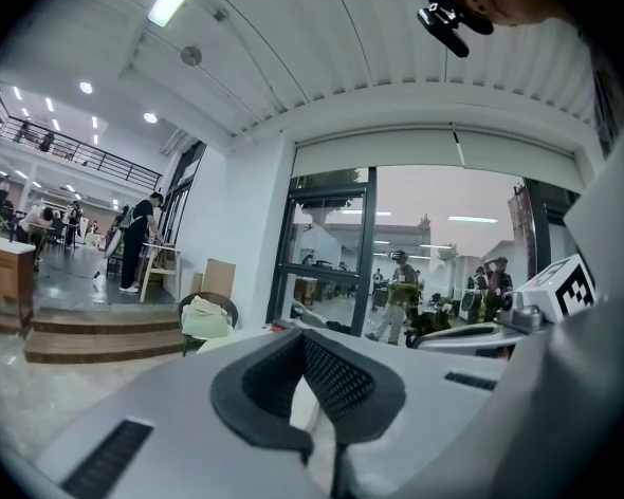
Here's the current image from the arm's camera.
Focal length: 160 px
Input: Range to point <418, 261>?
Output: 1.18 m
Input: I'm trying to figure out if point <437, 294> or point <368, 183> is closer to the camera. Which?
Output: point <437, 294>
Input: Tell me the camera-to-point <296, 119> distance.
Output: 1.53 m
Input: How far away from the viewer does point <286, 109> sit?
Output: 1.60 m
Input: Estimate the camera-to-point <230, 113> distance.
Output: 1.61 m
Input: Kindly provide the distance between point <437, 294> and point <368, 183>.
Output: 1.12 m
